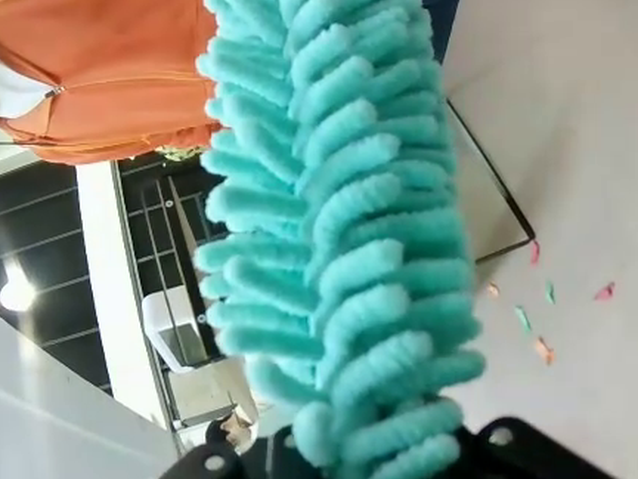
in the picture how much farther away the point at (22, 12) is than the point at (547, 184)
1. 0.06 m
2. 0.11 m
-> 2. 0.11 m
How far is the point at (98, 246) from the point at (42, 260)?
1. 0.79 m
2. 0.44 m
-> 1. 0.79 m
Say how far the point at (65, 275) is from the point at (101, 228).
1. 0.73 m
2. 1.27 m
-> 1. 0.73 m
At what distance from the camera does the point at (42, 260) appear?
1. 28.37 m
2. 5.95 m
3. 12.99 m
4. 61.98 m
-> 2. 5.95 m
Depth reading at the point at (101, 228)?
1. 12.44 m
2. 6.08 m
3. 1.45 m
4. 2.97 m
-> 2. 6.08 m
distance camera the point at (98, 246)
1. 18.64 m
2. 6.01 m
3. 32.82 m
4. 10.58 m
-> 2. 6.01 m
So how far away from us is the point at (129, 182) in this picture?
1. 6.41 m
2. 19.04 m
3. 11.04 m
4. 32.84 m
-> 1. 6.41 m
